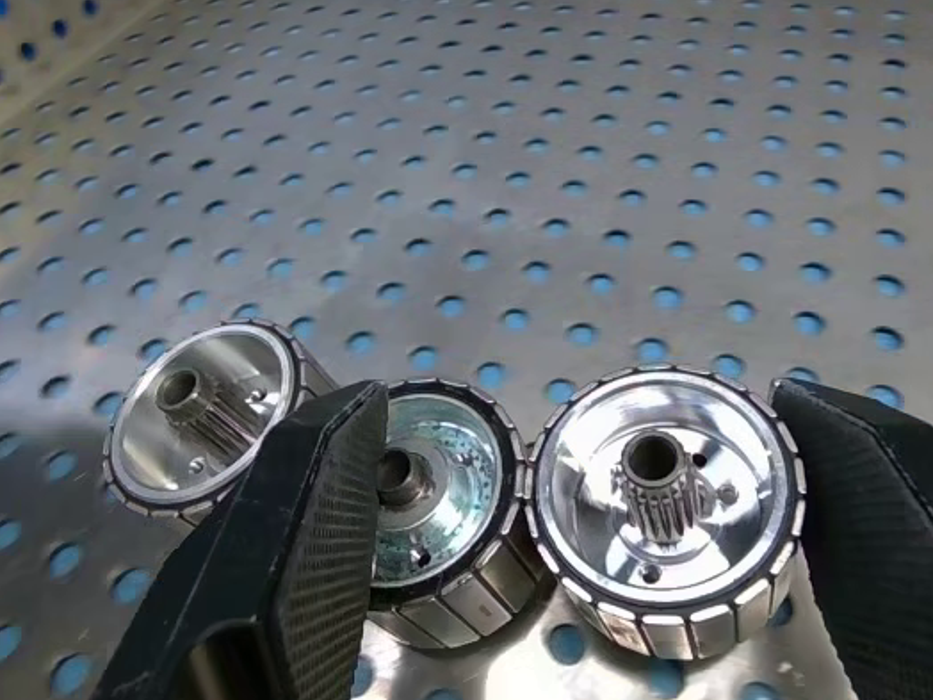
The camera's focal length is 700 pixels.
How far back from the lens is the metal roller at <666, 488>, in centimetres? around 8.8 cm
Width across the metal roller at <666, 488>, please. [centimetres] around 3.7 cm
